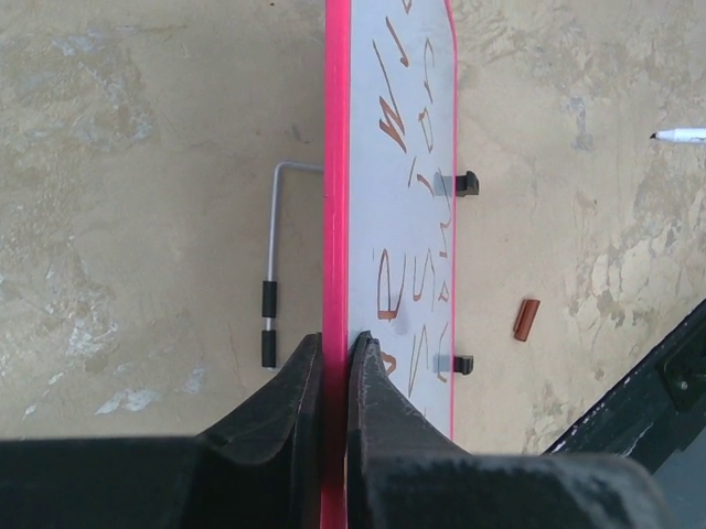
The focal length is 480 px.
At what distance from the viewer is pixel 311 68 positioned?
36.2cm

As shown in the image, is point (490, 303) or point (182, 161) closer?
point (182, 161)

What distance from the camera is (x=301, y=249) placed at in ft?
1.179

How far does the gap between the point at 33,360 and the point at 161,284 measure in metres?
0.086

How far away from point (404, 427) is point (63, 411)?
0.299m

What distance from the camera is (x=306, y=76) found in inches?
14.17

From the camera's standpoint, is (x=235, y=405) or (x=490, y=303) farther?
(x=490, y=303)

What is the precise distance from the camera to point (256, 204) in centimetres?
34.6

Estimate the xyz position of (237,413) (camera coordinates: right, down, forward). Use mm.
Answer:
(-21, 28, 88)

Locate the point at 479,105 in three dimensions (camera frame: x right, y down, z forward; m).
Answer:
(0.114, -0.143, 0.423)

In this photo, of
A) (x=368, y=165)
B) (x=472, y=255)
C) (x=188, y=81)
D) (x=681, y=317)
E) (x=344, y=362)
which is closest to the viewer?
(x=344, y=362)

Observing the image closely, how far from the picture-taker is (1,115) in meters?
0.287

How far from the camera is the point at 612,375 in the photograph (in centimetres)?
49.3

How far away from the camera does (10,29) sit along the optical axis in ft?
0.947

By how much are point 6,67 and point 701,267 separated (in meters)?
0.691

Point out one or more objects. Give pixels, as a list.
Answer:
- wire stand [270, 244]
- whiteboard [409, 165]

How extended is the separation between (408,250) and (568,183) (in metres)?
0.326

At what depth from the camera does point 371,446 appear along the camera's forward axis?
0.069 m
